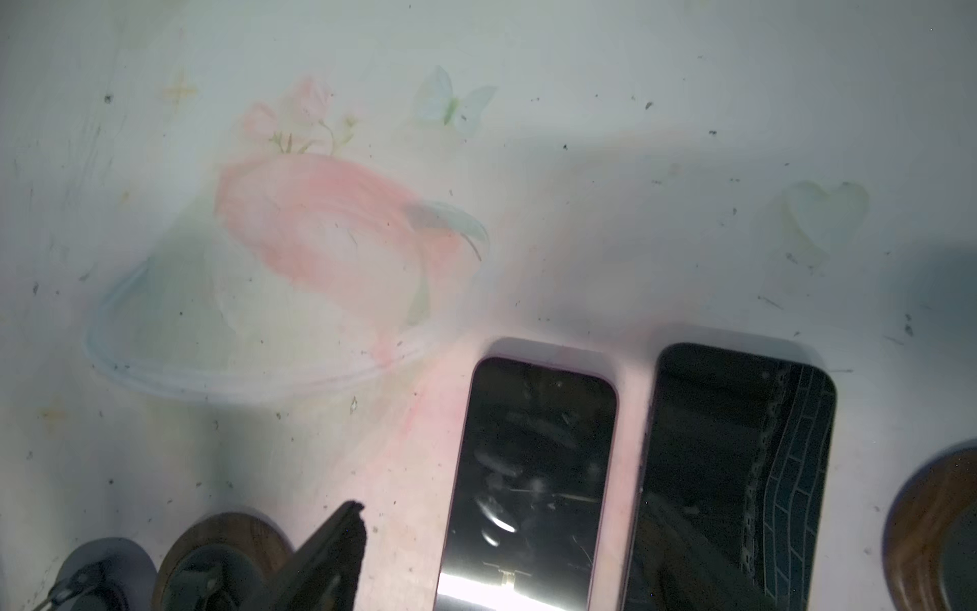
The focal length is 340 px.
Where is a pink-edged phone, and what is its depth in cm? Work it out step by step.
Pixel: (529, 476)
Edge pixels: (454, 481), (603, 505)
Size in pixels = sqrt((603 - 454)**2 + (505 - 481)**2) = 151 px
Actual size ~ 7.1 cm
Distance = focal length * actual size / size in pixels = 340 * 7.1 / 151 = 16.0 cm
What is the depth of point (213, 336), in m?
0.212
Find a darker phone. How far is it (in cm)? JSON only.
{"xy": [740, 476], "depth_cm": 15.2}
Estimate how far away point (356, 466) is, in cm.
18.9
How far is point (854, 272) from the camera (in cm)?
15.8
